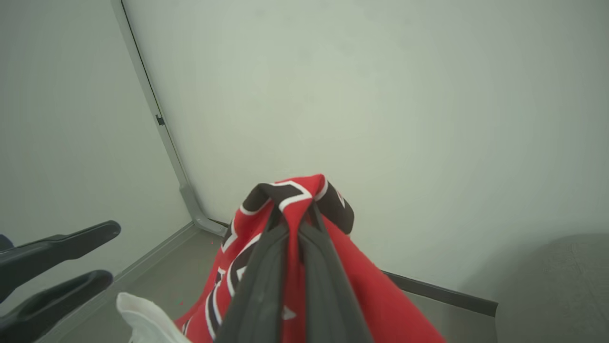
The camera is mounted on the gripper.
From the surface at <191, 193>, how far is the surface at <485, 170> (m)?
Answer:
approximately 0.931 m
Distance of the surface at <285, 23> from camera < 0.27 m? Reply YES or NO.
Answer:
NO
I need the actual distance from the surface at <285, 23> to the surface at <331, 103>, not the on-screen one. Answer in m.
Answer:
approximately 0.179 m
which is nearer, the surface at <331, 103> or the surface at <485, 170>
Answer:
the surface at <485, 170>
